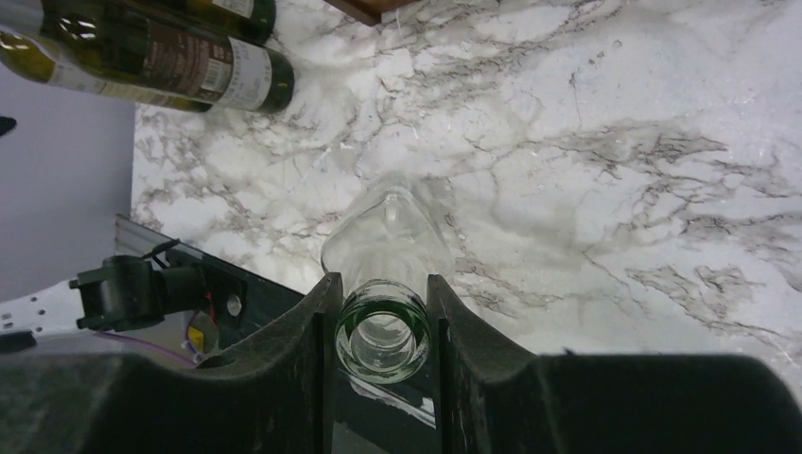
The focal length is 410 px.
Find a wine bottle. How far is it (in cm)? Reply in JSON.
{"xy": [45, 68], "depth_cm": 41.5}
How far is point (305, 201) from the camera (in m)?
0.475
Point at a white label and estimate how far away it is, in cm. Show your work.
Position in the image: (252, 76)
Endpoints: (241, 108), (253, 45)
Span in pixels = √((253 - 241)² + (108 - 45)²) = 64 px
Real span ≈ 6.6 cm
Depth = focal length · real span / span in pixels = 410 · 6.6 / 64 = 42.3 cm
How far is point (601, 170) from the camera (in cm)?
30.0
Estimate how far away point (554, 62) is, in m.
0.314
